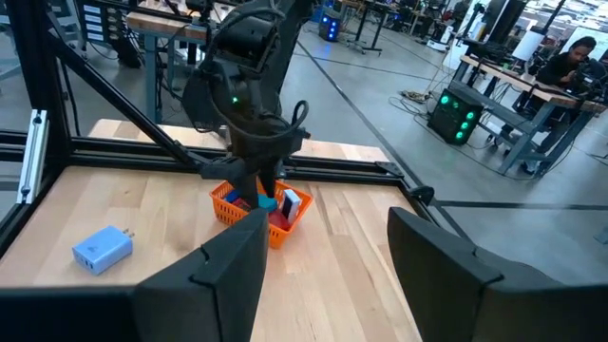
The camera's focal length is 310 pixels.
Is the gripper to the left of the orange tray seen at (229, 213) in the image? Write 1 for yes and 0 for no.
0
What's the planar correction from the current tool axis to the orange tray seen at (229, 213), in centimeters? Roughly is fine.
left: 13 / down: 19
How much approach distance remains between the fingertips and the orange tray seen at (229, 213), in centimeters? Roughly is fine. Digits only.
36
